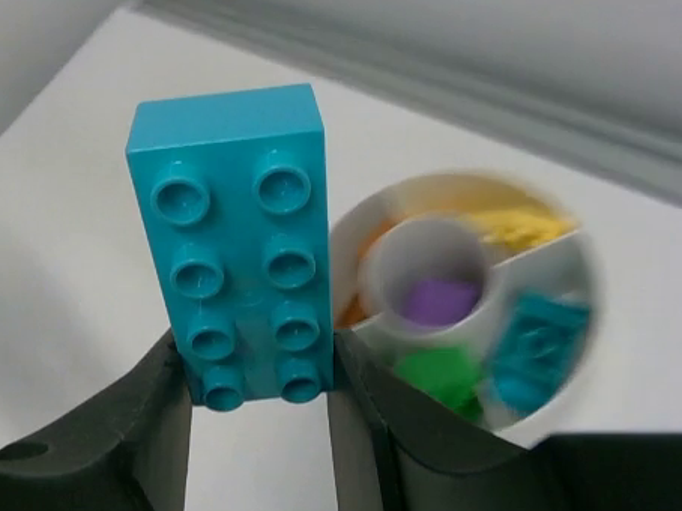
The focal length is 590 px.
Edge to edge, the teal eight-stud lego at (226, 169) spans 3.1 cm.
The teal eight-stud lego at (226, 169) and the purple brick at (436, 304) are 22.9 cm apart.
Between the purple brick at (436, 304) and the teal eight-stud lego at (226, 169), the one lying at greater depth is the purple brick.
